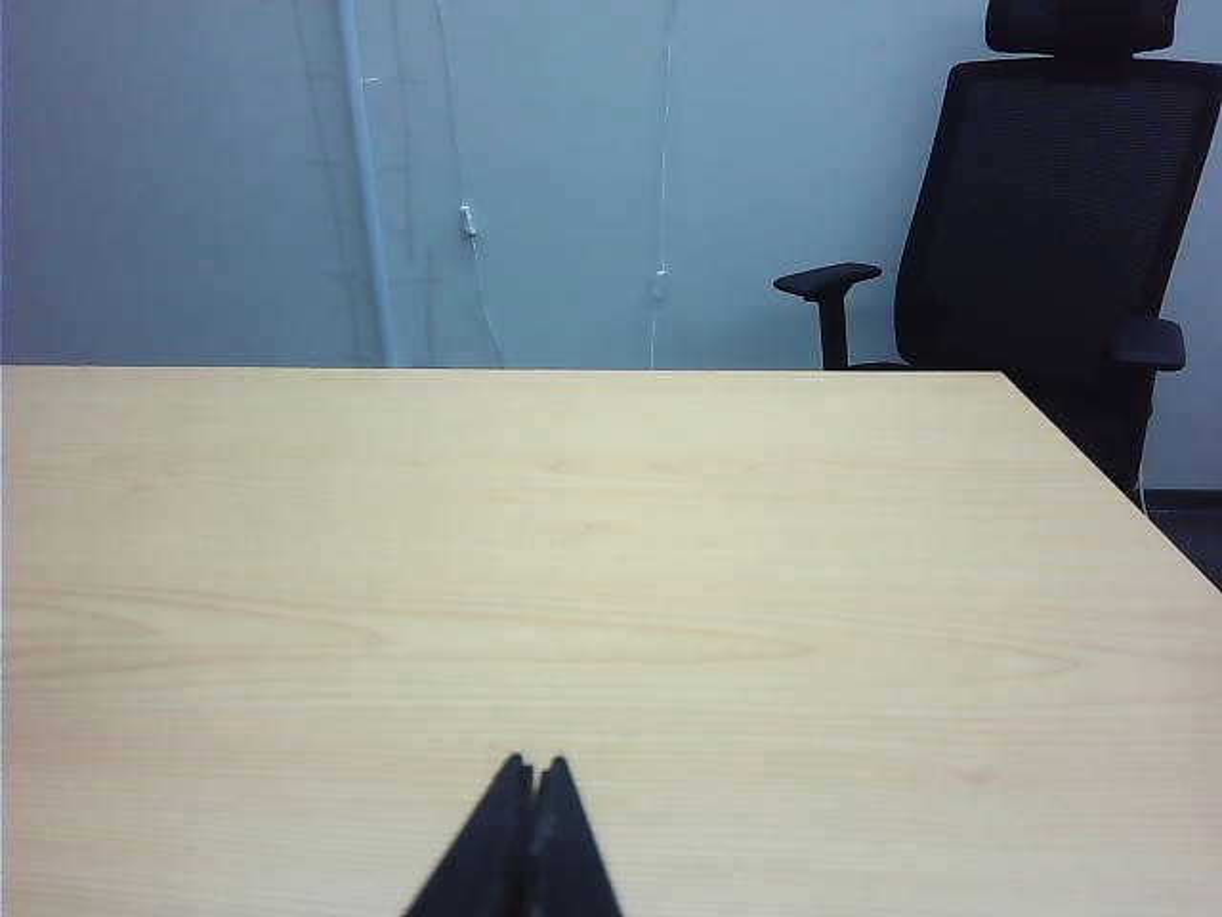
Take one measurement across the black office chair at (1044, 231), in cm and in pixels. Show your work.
Actual size ≈ 45.4 cm
Edges: (916, 214), (1175, 250)
Size in the image = √((1175 - 916)² + (250 - 214)²) = 261 px
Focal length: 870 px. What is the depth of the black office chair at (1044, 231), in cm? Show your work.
Distance = focal length · actual size / size in the image = 870 · 45.4 / 261 = 151.3 cm
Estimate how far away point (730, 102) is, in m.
1.81
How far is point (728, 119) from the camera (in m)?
1.82
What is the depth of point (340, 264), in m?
2.00
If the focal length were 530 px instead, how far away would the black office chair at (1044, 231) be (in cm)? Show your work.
Distance = focal length · actual size / size in the image = 530 · 45.4 / 261 = 92.2 cm
